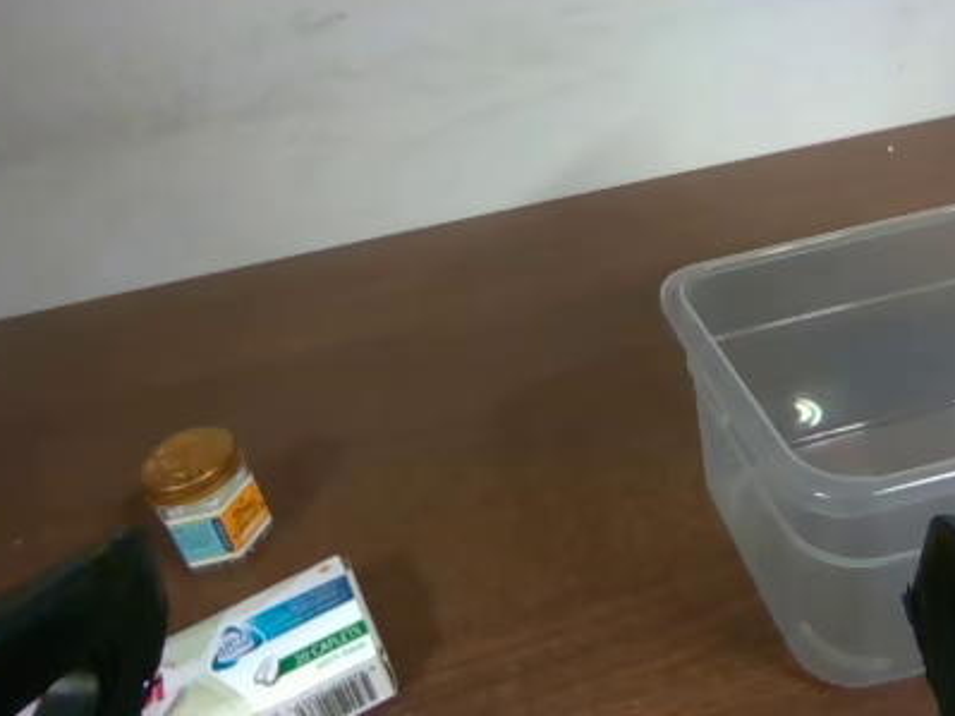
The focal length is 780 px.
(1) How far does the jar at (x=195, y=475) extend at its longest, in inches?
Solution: 2.3 in.
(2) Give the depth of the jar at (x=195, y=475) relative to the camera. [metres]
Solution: 0.314 m.
